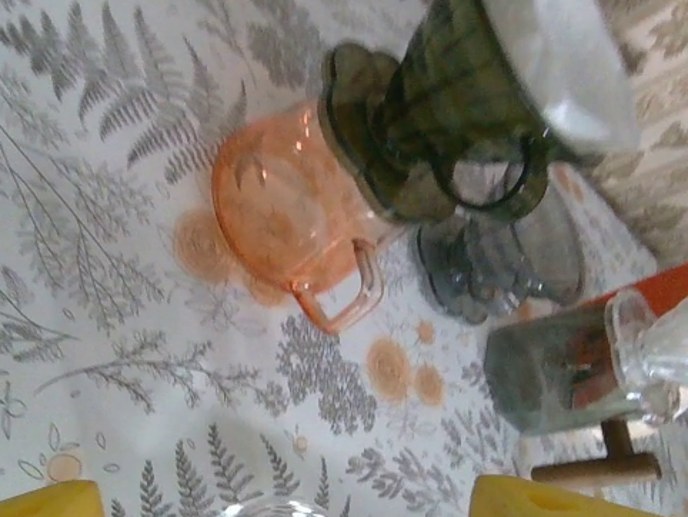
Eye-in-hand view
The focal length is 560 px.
> If a tag for the gripper must sit beside it facing the wooden handle @ [631, 469], should it go on the gripper's left or right side?
A. left B. right
B.
> When the wooden handle @ [631, 469] is dragged toward the photo's centre, which side of it trails, right or left?
A. left B. right
B.
> Which image direction, right or left, takes a centred tool away from the thin white paper coffee filter @ [545, 16]?
A. right B. left
B.
> Pulling the thin white paper coffee filter @ [545, 16] to centre it in the picture: is the leading edge its left or right side?
A. left B. right
A.
